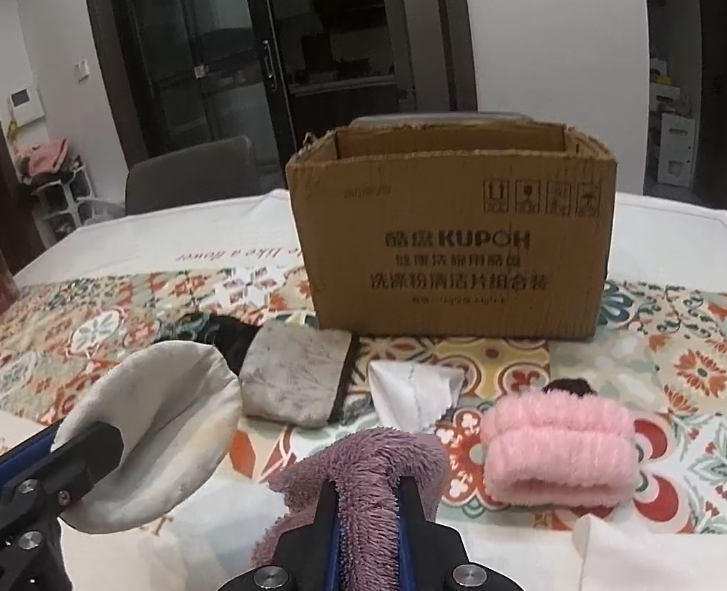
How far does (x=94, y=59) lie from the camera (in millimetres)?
1573

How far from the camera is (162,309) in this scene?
487mm

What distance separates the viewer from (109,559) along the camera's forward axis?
211mm

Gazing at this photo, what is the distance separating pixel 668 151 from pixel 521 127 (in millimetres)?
3453

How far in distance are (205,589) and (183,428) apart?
0.362 ft

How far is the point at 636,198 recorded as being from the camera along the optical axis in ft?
1.99

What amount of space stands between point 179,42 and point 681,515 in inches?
83.44

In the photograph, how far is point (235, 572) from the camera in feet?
0.66

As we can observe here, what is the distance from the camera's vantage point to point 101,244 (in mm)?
808

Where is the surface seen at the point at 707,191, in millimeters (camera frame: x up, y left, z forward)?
(927, -2554, 2534)

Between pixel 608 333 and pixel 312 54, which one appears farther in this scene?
pixel 312 54

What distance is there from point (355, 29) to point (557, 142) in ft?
12.06

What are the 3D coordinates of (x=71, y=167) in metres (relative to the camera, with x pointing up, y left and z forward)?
(0.714, 1.452, 1.817)

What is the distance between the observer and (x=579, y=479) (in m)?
0.19

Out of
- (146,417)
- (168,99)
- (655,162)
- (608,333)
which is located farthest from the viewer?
(655,162)

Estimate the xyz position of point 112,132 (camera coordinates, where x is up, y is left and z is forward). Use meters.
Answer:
(0.833, 1.175, 1.769)

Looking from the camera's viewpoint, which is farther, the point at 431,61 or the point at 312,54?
the point at 312,54

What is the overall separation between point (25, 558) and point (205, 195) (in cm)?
91.5

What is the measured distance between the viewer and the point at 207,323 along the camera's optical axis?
0.34 meters

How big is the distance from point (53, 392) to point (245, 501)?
0.30m

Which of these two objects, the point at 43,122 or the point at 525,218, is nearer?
the point at 525,218

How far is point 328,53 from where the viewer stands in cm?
351.5

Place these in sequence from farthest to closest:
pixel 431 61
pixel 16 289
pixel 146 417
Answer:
pixel 431 61 > pixel 16 289 > pixel 146 417
